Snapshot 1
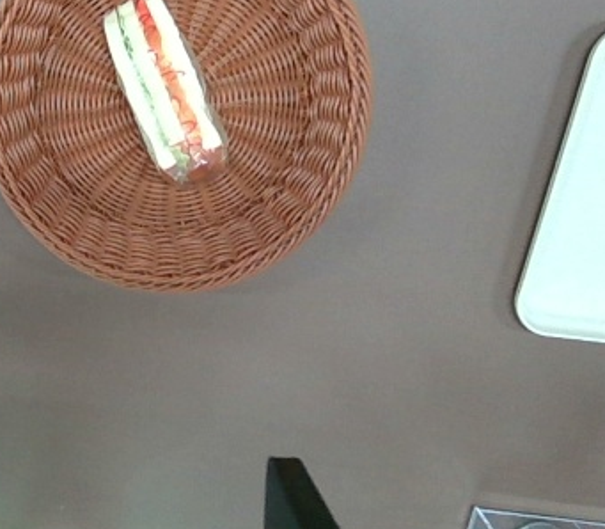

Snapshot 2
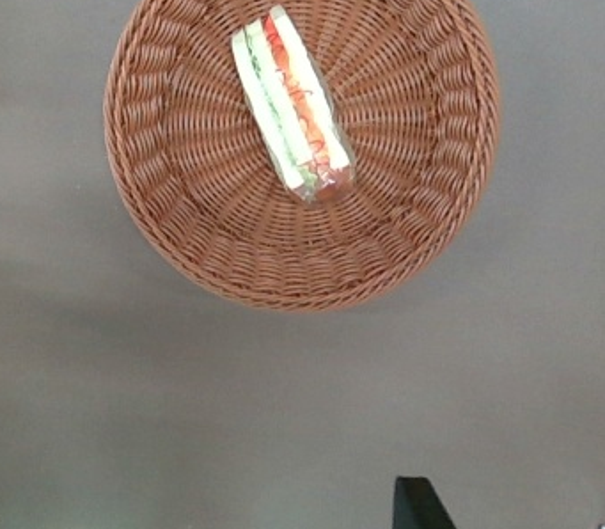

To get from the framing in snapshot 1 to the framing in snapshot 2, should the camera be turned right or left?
left
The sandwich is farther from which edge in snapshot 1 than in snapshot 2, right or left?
right
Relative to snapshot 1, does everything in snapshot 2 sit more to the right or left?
right
